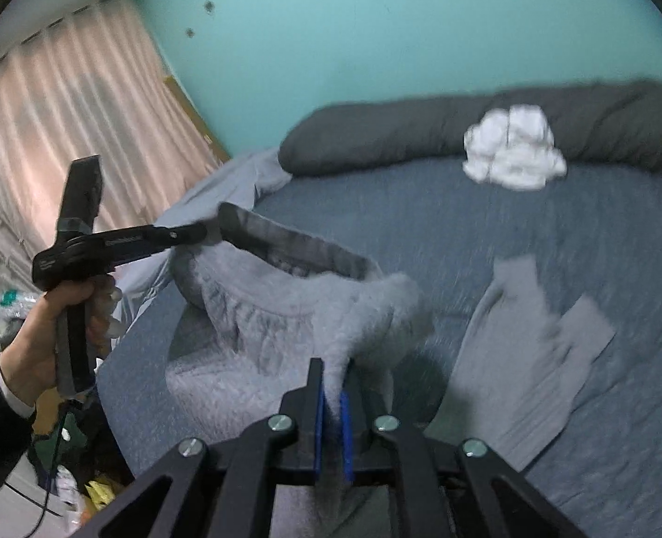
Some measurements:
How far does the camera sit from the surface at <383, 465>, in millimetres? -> 61 millimetres
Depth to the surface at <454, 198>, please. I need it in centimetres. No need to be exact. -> 65 centimetres
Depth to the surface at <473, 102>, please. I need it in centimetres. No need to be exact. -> 71 centimetres
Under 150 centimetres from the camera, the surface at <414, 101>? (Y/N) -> Y
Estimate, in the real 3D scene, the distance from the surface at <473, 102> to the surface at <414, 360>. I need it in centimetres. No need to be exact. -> 81 centimetres
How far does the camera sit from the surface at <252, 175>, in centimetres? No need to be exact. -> 127 centimetres
